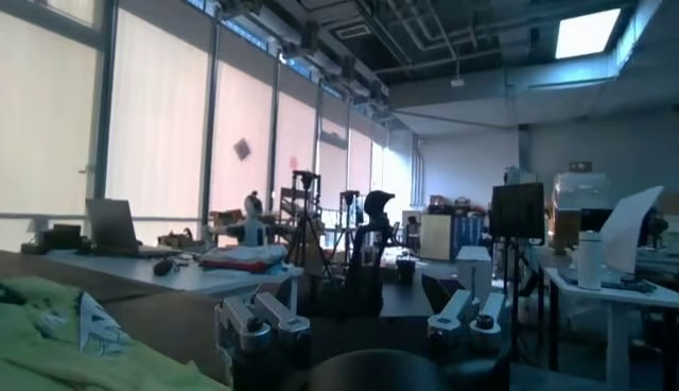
1. distance from camera to the spot at (367, 249)?
A: 0.80 m
B: 1.29 m
C: 2.09 m
C
2. Let me know the depth of the spot at (444, 196).
A: 33.57 m
B: 12.63 m
C: 20.59 m
D: 7.75 m
D
3. If I drew a straight line from the spot at (530, 199) to the spot at (626, 155), how long would it be?
A: 6.40 m
B: 13.90 m
A
4. How far apart, point to point, are the spot at (245, 73) and the spot at (243, 73)?
A: 0.06 m
B: 0.03 m
C: 0.02 m
D: 0.10 m
B
5. How much farther from the viewer is the spot at (626, 155) than the spot at (530, 199)?
A: 9.89 m
B: 4.60 m
B
